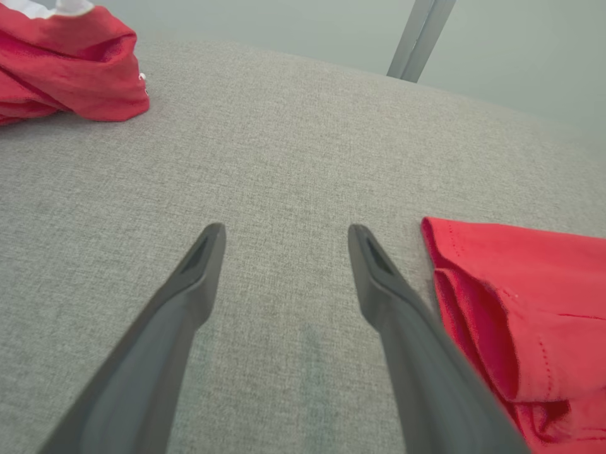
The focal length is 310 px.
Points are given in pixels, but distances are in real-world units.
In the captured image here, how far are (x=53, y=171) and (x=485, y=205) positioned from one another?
0.281 meters

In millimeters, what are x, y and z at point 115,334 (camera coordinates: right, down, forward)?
(-80, 46, 125)

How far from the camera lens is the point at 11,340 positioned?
0.375 ft

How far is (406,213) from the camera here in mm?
202

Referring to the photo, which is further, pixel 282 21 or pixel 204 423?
pixel 282 21

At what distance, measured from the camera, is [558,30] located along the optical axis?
1.966 feet

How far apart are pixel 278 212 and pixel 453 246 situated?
100 millimetres

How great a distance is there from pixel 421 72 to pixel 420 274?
65.0cm

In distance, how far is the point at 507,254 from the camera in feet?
0.605

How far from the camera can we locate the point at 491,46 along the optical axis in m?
0.629

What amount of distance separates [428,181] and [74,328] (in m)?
0.230

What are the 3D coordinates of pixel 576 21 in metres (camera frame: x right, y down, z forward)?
(0.525, -0.395, 0.584)

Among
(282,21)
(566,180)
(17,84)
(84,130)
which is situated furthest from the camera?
(282,21)

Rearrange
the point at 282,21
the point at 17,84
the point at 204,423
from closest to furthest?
the point at 204,423, the point at 17,84, the point at 282,21

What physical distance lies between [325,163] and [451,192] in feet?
0.303

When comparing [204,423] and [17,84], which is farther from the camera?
[17,84]

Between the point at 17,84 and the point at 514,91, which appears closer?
the point at 17,84

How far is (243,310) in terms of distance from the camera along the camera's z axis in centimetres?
14.3

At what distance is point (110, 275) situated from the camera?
13.8 centimetres

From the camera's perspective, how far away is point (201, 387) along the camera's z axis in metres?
0.122

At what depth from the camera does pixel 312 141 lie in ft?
0.761

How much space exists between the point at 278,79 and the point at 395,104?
0.119 meters

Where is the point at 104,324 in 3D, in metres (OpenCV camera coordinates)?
(-0.086, 0.043, 0.126)
